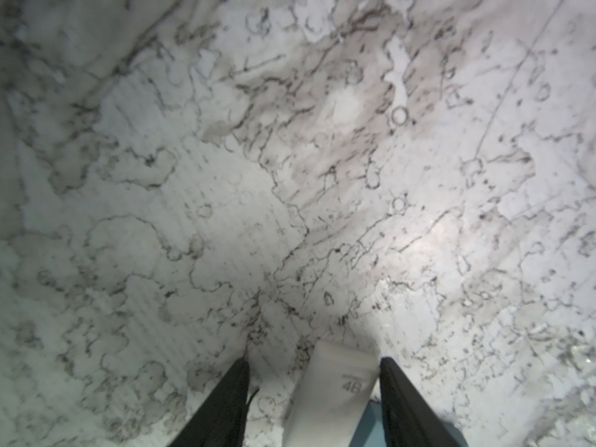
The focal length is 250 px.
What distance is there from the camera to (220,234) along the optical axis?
82mm

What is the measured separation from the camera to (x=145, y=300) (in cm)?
8.6

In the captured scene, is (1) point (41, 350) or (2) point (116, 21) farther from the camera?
(1) point (41, 350)

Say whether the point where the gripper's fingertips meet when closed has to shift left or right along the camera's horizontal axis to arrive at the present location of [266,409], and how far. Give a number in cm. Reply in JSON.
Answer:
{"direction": "left", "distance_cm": 1.7}

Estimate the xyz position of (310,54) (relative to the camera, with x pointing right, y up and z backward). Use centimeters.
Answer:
(0.4, 4.4, -7.1)

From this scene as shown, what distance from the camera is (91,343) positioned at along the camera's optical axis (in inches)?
3.48

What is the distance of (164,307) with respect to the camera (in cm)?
8.6

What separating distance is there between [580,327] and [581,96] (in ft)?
0.279

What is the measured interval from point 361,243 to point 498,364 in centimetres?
8.0

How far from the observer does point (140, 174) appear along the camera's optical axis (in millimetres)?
76

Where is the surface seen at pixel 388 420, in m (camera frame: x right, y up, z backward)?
(0.030, -0.061, -0.080)

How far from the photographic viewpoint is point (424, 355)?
96 millimetres

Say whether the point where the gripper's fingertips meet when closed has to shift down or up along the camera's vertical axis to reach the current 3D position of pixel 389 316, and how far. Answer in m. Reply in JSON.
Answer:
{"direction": "up", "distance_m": 0.019}

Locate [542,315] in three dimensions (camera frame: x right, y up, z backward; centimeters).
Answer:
(9.8, -3.5, -9.5)

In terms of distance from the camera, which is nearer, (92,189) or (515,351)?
(92,189)

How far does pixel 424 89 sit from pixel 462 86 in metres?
0.012

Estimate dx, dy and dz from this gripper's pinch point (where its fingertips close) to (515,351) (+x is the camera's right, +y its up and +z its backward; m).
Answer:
(0.085, 0.002, -0.004)

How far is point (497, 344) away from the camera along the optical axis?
0.317ft

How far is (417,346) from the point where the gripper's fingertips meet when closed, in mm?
43

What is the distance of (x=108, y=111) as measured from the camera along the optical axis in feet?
0.237

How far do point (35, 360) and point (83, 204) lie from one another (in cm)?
5.6

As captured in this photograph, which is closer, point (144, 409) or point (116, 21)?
point (116, 21)

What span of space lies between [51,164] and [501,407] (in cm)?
18.6

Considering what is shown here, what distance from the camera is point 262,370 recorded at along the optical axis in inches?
3.69

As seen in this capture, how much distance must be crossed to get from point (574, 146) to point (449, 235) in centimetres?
4.9
